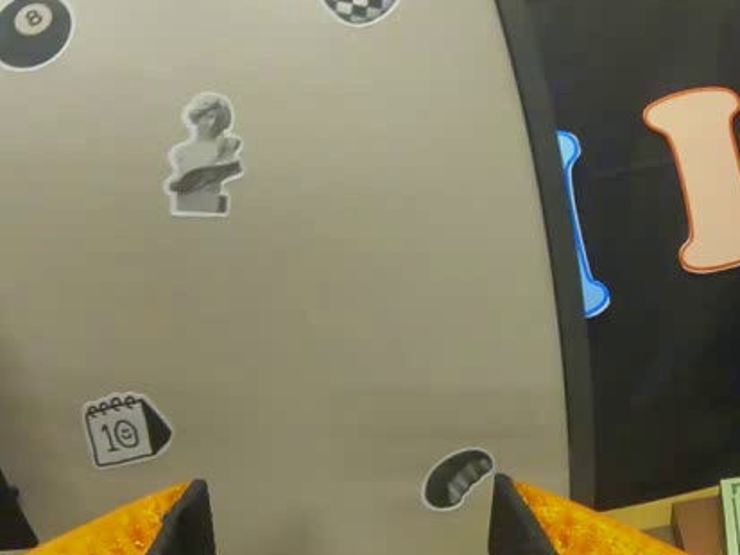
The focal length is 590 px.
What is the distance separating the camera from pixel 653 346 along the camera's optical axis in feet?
2.329

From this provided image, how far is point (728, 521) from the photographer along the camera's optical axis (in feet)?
1.612

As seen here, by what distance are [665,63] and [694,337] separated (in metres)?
0.442

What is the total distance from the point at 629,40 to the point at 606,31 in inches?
1.48

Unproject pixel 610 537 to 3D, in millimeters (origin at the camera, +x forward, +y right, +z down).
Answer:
(105, 53, 65)

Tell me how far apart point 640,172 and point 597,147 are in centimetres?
7.2

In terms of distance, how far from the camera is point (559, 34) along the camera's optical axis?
71.4 centimetres

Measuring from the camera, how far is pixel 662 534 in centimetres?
57.9

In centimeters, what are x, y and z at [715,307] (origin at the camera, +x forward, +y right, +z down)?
(69.4, 48.2, 5.2)

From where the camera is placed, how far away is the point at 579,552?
10.2 centimetres

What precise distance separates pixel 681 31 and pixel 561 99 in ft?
0.808

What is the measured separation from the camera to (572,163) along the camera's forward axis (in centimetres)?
72.4

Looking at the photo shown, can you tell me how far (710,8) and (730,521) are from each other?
0.806 m

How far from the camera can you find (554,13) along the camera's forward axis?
2.342 ft

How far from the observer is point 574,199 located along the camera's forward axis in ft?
2.380

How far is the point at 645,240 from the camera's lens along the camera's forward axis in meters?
0.709

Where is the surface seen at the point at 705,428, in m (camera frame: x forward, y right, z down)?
(0.700, 0.484, 0.252)
